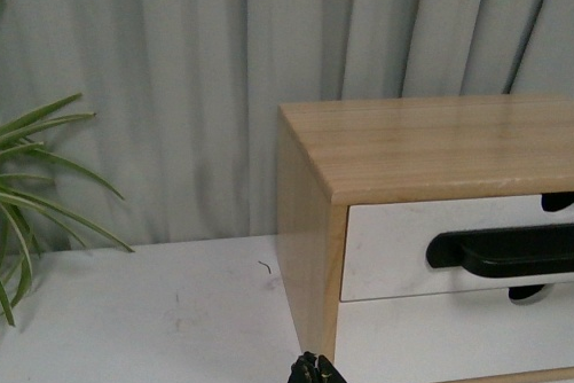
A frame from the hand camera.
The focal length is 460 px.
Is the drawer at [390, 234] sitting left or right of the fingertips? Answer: right
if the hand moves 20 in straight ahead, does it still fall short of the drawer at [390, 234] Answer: No
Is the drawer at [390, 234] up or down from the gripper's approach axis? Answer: Down
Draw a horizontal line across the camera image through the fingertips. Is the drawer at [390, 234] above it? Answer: Yes
